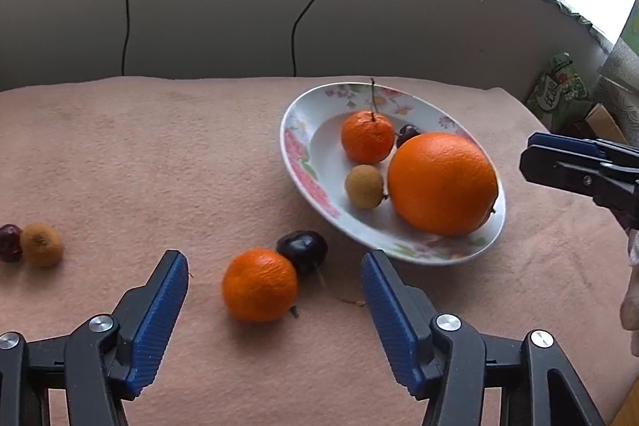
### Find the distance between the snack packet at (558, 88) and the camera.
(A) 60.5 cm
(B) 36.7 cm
(A) 60.5 cm

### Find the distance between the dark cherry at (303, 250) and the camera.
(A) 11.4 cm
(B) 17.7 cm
(B) 17.7 cm

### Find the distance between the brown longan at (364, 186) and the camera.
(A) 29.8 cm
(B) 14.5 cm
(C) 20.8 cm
(C) 20.8 cm

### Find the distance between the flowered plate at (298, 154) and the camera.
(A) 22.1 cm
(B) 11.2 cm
(A) 22.1 cm

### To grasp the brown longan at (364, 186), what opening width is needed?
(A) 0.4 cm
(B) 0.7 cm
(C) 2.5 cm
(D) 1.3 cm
(C) 2.5 cm

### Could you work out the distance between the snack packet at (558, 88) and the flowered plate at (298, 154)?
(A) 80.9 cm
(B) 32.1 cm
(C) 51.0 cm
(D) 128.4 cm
(A) 80.9 cm

